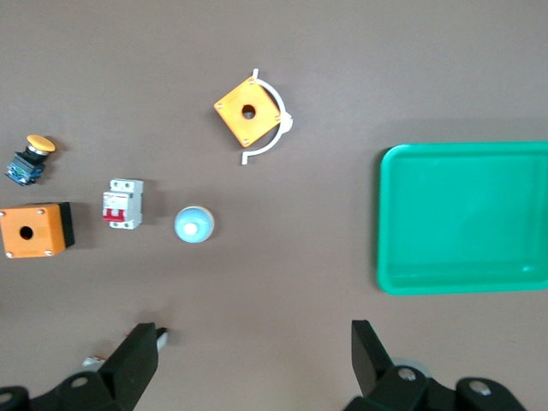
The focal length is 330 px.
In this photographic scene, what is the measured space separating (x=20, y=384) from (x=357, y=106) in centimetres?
79.2

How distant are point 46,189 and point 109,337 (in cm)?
28.7

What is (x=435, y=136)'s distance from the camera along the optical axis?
0.56m

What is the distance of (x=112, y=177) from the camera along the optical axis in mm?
557

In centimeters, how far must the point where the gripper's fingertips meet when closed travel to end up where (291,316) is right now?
47.1

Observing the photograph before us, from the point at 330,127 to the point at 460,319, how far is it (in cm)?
44.0

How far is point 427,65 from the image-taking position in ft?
1.78

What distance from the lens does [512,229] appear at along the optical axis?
59.7 centimetres

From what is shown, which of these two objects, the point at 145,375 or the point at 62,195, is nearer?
the point at 145,375

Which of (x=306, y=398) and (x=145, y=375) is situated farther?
(x=306, y=398)

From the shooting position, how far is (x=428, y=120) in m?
0.56

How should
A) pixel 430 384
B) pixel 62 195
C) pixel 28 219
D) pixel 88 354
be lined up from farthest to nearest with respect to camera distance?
pixel 88 354
pixel 62 195
pixel 28 219
pixel 430 384

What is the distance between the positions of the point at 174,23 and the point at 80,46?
0.15 metres

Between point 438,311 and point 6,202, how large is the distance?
0.79 metres

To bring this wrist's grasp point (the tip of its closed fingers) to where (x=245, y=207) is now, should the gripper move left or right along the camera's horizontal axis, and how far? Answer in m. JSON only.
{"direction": "left", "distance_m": 0.042}

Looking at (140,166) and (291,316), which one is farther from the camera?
(291,316)

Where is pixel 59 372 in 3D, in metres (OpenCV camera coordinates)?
(-0.405, 0.310, 0.613)

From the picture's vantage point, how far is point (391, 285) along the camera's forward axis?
582 millimetres

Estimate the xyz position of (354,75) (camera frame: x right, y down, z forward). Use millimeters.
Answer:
(130, -216, 543)

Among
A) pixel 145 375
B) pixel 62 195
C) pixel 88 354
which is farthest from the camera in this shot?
pixel 88 354

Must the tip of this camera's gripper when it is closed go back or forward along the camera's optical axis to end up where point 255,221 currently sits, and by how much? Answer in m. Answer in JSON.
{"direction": "forward", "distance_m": 0.415}

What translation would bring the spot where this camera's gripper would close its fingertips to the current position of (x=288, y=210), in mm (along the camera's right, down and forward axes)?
(32, -54, 413)

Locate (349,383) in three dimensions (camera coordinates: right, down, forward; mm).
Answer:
(143, 343, 639)

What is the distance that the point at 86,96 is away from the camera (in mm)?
533

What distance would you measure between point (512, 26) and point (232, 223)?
56.7 centimetres

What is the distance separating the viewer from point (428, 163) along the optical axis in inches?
22.45

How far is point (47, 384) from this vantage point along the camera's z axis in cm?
61.6
